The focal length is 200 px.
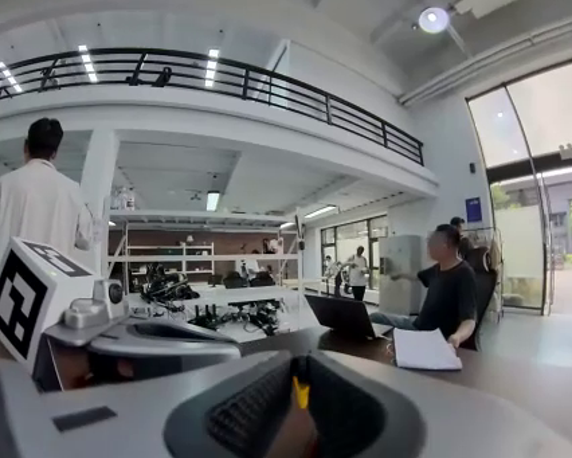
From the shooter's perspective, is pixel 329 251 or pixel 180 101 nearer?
pixel 180 101

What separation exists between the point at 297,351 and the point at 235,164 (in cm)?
241.5

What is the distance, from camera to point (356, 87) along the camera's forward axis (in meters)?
3.29

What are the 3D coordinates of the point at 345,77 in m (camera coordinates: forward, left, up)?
(3.222, -1.041, 2.832)

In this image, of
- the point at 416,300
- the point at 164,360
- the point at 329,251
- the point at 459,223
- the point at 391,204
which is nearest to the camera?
the point at 164,360

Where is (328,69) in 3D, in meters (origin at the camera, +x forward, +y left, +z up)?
(3.081, -0.688, 2.849)

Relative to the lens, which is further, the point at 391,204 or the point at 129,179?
the point at 391,204

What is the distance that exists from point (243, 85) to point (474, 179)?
158.89 inches

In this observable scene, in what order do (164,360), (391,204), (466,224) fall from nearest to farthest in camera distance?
1. (164,360)
2. (466,224)
3. (391,204)

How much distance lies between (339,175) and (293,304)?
7.481 ft

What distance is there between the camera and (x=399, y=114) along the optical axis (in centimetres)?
374.2

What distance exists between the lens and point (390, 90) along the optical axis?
3647mm

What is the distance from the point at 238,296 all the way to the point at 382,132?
3493 millimetres

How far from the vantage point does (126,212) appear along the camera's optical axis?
155.6 centimetres

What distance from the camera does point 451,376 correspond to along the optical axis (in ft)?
1.23

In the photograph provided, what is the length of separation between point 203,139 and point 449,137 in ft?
14.39

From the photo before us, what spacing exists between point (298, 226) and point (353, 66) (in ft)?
11.23

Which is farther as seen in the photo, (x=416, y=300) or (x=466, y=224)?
(x=416, y=300)

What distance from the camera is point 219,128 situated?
188.8 centimetres

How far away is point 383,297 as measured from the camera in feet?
13.17

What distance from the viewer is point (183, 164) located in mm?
2795

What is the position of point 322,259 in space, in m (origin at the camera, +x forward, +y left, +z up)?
(5.416, -1.007, -0.841)

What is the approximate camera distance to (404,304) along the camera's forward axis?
11.644ft
